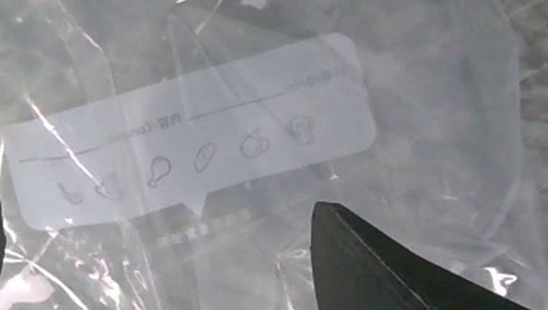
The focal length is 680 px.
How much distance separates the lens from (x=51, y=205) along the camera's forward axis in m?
0.23

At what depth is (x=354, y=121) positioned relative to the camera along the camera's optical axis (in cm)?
22.4

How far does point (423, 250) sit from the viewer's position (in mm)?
235

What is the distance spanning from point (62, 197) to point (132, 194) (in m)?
0.03

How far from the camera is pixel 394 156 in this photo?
227 mm

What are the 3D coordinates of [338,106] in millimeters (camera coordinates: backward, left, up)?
(-223, -20, 16)

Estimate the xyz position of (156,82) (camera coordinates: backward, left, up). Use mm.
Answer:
(-218, 39, 23)

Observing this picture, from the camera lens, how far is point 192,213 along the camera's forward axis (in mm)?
229

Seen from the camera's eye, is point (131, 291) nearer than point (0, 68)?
No

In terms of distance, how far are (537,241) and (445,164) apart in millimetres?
40

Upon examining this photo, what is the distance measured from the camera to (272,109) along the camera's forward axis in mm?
222

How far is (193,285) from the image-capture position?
23.6 cm

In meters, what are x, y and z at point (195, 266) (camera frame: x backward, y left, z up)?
(-0.234, 0.028, -0.038)

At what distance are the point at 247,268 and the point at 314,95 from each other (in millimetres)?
63

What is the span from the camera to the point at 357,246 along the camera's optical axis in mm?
113

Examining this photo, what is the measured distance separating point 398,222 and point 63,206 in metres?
0.11

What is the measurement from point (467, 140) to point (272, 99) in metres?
0.06

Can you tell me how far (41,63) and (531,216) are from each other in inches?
6.58

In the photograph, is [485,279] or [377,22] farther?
[485,279]

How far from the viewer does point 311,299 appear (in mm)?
238
